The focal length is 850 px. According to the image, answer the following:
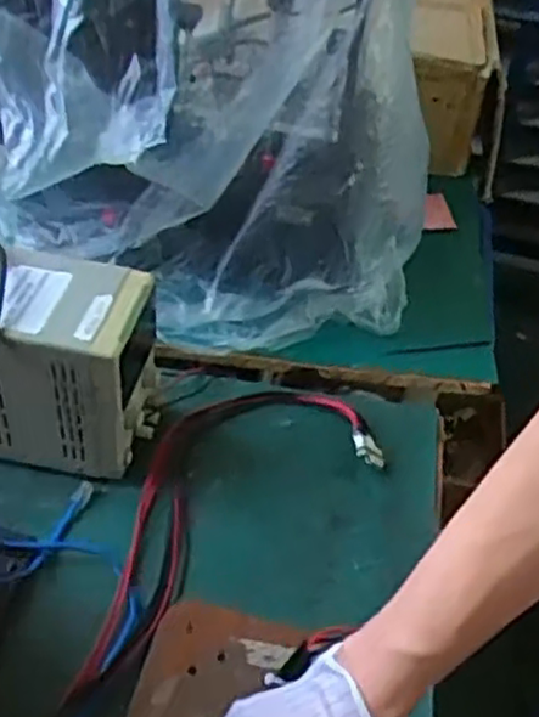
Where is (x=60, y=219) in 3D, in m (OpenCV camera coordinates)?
(-0.222, -0.148, 0.916)

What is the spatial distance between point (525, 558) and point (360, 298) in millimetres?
487

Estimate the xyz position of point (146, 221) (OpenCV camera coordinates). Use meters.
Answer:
(-0.124, -0.139, 0.870)

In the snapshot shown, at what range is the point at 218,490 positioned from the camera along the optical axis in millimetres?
768

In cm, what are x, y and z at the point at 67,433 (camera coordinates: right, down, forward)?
(-17.1, 6.4, 72.7)

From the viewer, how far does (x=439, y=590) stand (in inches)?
17.66

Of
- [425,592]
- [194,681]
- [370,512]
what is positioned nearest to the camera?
[425,592]

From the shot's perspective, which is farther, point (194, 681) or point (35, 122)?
point (35, 122)

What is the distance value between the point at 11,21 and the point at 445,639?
24.92 inches

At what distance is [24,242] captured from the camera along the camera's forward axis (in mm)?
956

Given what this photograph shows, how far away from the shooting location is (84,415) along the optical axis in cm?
70.7

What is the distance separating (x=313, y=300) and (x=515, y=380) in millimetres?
1264

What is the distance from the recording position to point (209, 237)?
886 mm

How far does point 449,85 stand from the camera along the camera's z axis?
1083 millimetres

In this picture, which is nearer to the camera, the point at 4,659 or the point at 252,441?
the point at 4,659

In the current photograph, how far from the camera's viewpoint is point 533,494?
1.403ft

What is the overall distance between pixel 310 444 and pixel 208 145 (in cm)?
30.0

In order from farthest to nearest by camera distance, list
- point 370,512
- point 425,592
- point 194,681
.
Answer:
point 370,512 > point 194,681 > point 425,592

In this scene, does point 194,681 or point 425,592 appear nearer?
point 425,592

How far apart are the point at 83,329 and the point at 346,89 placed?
0.33 meters

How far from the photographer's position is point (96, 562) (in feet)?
2.30

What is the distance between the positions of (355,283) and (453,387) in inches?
5.67

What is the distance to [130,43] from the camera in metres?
0.74
